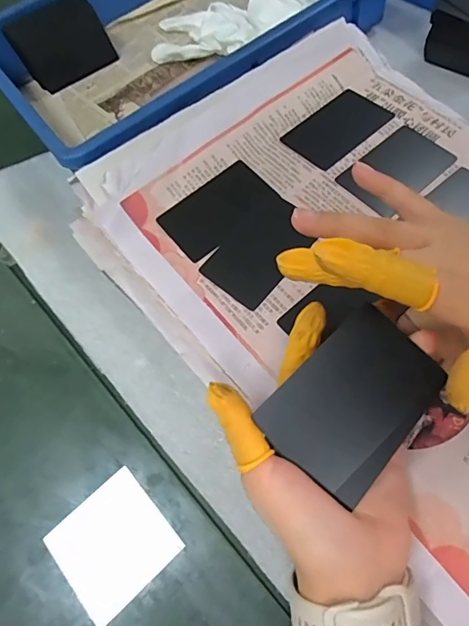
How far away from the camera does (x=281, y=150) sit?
35.3 cm

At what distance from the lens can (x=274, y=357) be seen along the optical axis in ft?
0.937

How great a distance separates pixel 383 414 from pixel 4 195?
361 millimetres

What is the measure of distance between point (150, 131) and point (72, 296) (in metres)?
0.145

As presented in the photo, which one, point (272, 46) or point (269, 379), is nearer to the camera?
point (269, 379)

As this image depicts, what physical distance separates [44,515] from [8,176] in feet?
0.946

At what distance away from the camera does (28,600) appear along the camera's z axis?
11.01 inches

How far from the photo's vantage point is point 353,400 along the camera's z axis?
0.300 metres

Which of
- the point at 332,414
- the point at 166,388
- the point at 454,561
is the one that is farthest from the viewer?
the point at 166,388

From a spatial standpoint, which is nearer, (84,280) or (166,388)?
(166,388)

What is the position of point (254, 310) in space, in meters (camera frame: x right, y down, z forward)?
(0.014, -0.002, 0.303)

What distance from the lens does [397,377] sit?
0.964ft

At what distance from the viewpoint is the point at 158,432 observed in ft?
1.039

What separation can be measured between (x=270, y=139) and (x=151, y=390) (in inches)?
8.72

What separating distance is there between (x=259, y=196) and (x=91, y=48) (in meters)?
0.292

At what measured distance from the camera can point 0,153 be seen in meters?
0.440

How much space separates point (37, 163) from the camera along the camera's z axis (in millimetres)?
424

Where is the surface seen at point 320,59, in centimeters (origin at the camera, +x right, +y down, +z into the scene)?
(7.6, -22.4, 37.9)

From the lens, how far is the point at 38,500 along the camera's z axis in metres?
0.306

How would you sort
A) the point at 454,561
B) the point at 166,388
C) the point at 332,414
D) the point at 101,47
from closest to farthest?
the point at 454,561 < the point at 332,414 < the point at 166,388 < the point at 101,47

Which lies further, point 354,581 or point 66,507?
point 66,507

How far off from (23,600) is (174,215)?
0.883 feet

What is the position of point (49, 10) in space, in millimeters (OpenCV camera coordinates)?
(-186, -306, 453)
